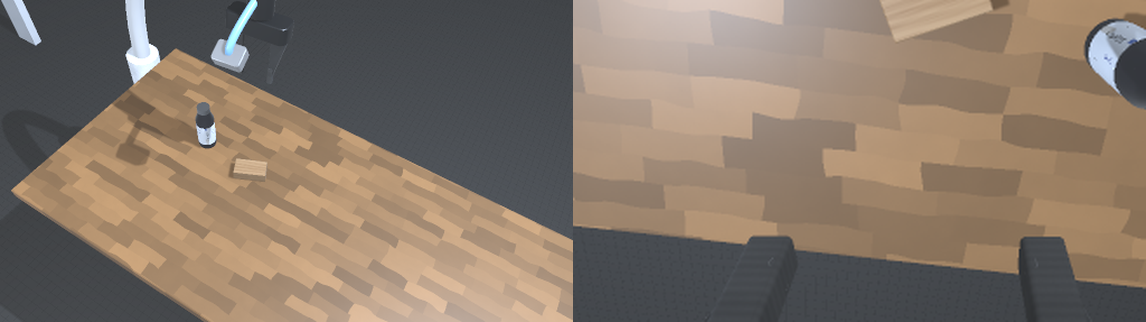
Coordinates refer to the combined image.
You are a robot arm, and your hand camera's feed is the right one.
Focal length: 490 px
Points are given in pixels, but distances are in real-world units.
From the point at (x=620, y=2) to the point at (x=758, y=129) it is 139 millimetres.
From the point at (x=1145, y=276) to the point at (x=1072, y=105) it is 198 millimetres.
From the point at (x=673, y=316) to the point at (x=1054, y=127) it is 1465 millimetres.
The picture puts the point at (x=701, y=9) at a depth of 406 millimetres.
